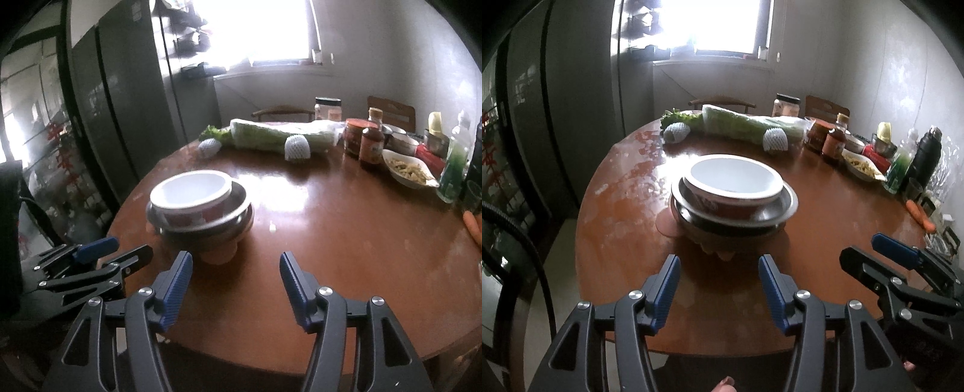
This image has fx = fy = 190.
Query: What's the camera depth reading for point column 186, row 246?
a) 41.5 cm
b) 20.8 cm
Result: b) 20.8 cm
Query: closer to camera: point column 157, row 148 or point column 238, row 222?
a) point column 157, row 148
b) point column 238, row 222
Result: b) point column 238, row 222
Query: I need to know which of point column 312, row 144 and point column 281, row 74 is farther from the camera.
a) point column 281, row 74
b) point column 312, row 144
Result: a) point column 281, row 74
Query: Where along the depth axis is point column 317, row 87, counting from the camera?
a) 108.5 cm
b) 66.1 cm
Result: a) 108.5 cm
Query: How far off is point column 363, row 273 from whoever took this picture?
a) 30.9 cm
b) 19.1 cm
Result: b) 19.1 cm
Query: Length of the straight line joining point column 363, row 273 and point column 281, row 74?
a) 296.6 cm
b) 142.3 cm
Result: b) 142.3 cm
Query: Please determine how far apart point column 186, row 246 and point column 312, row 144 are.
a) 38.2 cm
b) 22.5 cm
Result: a) 38.2 cm
